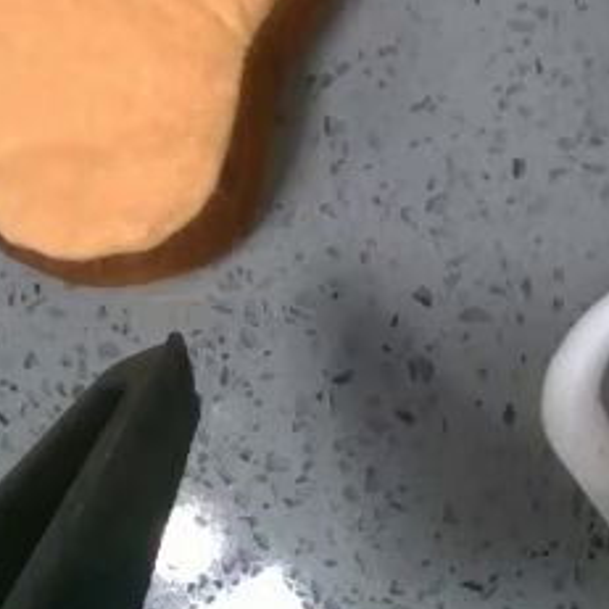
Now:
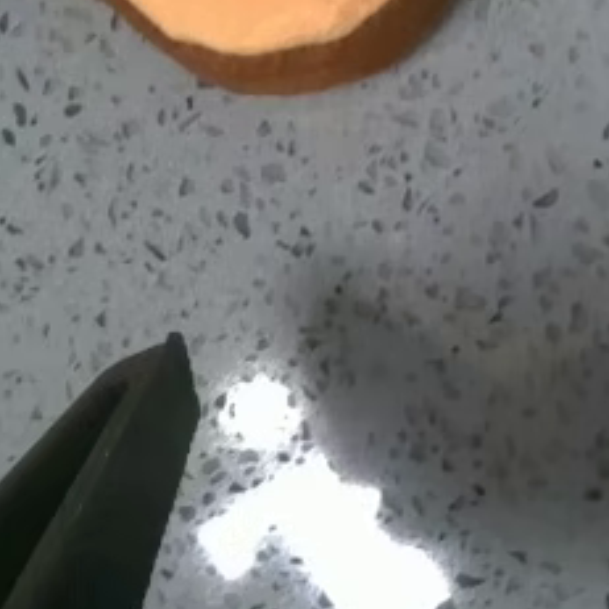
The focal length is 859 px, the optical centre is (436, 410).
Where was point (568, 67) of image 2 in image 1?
[360, 267]
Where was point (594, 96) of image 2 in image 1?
[383, 291]
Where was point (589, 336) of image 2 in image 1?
[382, 495]
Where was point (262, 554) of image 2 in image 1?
out of view
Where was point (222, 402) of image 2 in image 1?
hidden
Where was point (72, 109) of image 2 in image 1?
out of view
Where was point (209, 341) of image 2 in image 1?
hidden
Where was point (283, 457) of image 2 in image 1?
hidden
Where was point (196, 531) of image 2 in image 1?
out of view
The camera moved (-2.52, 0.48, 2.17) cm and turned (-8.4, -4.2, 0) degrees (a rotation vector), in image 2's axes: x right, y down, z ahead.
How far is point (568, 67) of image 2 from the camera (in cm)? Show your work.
Same point in image 1: (360, 267)
Lens distortion: small
Without the rotation = (360, 267) rotated by (8.4, 4.2, 0) degrees = (422, 134)
Disparity in x = 422 − 568 = -146 px
Pixels from centre = 422 − 436 = -14 px
Depth = (focal length × move right − pixels from centre × move ahead) ÷ disparity = (859 × (-2.52) − (-14) × 2.17) ÷ (-146) = (-2164.68 − (-30.38)) ÷ (-146) = -2134.3 ÷ (-146) = 14.6 cm
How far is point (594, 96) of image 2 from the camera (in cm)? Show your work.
Same point in image 1: (383, 291)
Lens distortion: small
Without the rotation = (383, 291) rotated by (8.4, 4.2, 0) degrees = (445, 159)
Disparity in x = 445 − 594 = -149 px
Pixels from centre = 445 − 436 = 9 px
Depth = (focal length × move right − pixels from centre × move ahead) ÷ disparity = (859 × (-2.52) − 9 × 2.17) ÷ (-149) = (-2164.68 − 19.53) ÷ (-149) = -2184.21 ÷ (-149) = 14.7 cm
